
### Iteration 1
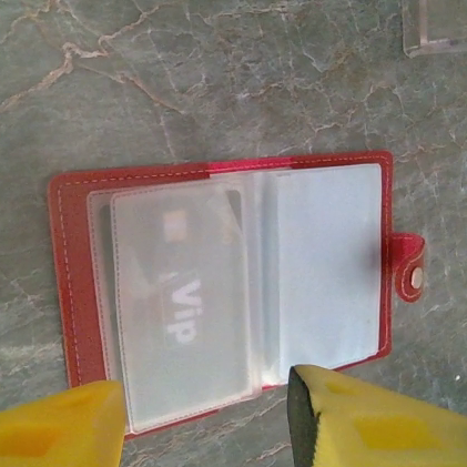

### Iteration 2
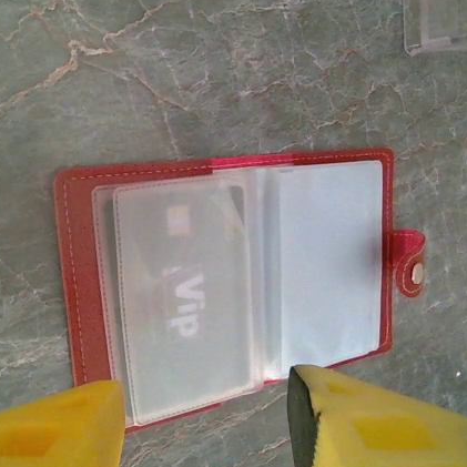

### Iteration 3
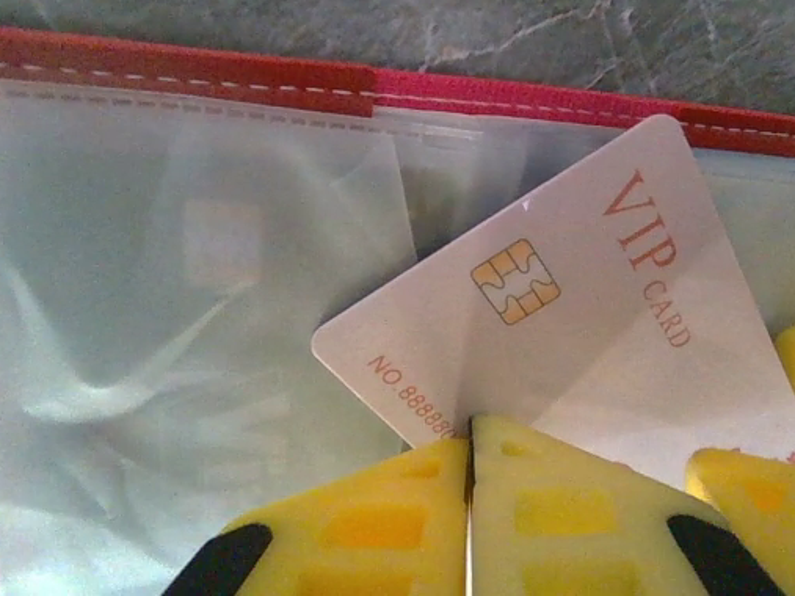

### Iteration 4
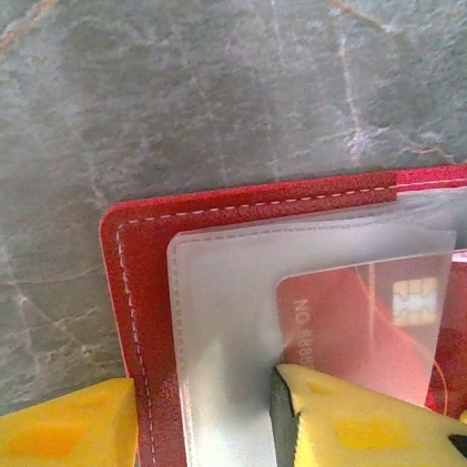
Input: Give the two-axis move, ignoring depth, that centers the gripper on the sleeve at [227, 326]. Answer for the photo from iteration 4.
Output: right 0.4cm, up 1.6cm
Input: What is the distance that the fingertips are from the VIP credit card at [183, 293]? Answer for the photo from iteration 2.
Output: around 7.5cm
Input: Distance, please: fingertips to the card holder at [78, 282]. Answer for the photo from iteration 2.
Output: around 7.6cm
